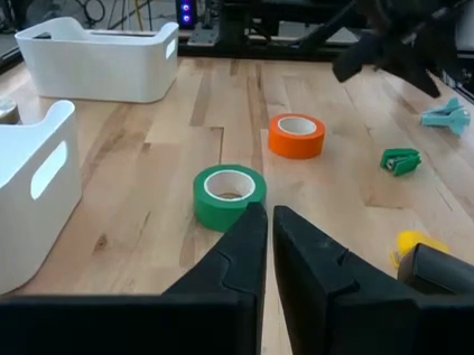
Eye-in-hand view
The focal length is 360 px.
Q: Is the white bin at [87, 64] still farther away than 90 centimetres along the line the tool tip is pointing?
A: no
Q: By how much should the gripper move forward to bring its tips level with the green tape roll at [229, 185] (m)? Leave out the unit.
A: 0.196
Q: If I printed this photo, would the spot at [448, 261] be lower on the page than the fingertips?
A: yes
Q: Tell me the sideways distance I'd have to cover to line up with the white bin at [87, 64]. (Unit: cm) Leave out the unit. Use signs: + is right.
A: -20.2
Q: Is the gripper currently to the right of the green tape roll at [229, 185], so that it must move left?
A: yes
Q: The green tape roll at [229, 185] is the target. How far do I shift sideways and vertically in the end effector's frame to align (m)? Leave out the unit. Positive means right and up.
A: (-0.017, -0.077)
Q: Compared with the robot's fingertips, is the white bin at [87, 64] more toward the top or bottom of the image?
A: top
